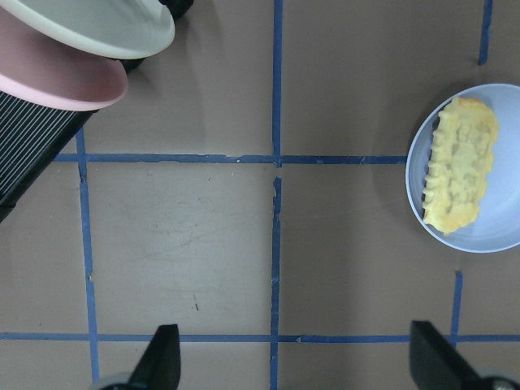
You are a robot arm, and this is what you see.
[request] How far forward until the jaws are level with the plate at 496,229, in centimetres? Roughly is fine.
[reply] 31 centimetres
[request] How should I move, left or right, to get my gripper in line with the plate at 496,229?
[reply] Right
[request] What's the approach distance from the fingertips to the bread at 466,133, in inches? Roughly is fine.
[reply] 10 inches
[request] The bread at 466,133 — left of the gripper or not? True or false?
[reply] False
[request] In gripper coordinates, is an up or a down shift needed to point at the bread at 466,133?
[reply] Up
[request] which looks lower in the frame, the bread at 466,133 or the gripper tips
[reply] The gripper tips
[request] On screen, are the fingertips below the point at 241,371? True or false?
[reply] False
